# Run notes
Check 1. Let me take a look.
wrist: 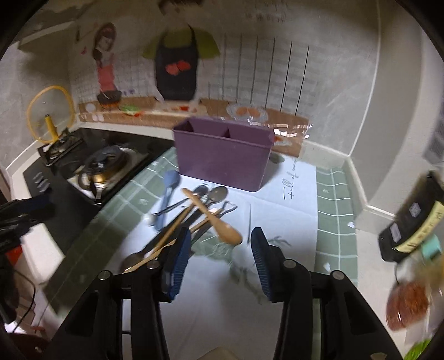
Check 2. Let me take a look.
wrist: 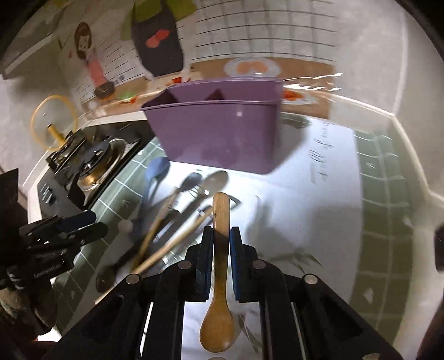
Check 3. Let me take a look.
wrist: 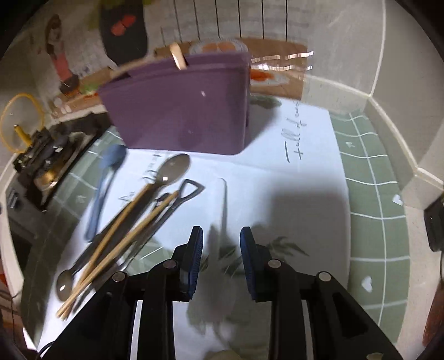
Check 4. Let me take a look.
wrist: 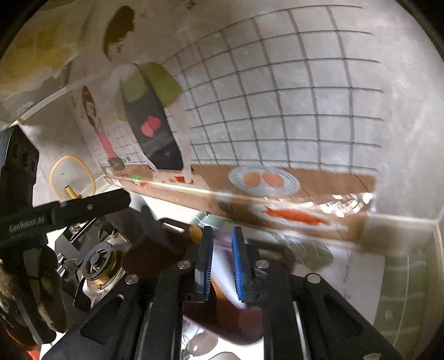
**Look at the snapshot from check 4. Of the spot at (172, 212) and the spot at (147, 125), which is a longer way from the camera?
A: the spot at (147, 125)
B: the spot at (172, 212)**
B

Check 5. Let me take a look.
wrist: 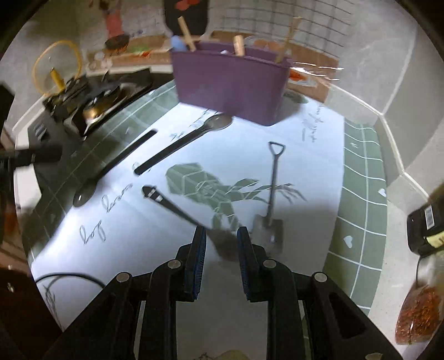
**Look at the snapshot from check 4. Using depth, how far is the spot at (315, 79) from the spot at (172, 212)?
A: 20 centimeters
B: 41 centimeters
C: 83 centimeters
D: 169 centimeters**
B

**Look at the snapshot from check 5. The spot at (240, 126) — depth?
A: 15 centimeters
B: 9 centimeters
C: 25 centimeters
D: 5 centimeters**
C

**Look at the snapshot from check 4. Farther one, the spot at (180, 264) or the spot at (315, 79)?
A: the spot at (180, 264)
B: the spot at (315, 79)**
B

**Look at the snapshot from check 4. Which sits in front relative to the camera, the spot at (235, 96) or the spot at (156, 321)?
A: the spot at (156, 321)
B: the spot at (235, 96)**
A

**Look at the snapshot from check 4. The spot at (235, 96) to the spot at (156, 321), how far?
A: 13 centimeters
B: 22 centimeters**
B

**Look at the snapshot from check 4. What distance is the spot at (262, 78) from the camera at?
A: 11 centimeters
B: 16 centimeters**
B

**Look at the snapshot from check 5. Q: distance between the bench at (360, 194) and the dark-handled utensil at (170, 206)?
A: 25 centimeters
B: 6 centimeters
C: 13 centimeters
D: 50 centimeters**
A

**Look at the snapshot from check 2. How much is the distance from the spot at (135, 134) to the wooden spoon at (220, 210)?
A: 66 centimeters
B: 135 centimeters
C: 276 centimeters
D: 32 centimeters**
D

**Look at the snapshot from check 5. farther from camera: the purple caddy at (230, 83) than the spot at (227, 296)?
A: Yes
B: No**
A

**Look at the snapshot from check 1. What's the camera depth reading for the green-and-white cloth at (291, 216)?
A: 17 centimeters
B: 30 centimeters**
B

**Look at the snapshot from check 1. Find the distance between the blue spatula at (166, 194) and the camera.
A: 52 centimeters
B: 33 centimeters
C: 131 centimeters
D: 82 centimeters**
B

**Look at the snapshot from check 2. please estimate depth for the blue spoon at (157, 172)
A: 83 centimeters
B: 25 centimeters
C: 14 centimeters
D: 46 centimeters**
B

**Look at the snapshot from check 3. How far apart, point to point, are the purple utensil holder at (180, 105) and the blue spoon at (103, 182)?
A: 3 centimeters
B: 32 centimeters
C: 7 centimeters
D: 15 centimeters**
D

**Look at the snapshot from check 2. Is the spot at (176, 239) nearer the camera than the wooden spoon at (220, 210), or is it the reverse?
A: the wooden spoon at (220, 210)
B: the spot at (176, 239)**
A

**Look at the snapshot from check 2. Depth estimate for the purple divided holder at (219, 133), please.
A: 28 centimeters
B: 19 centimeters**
B

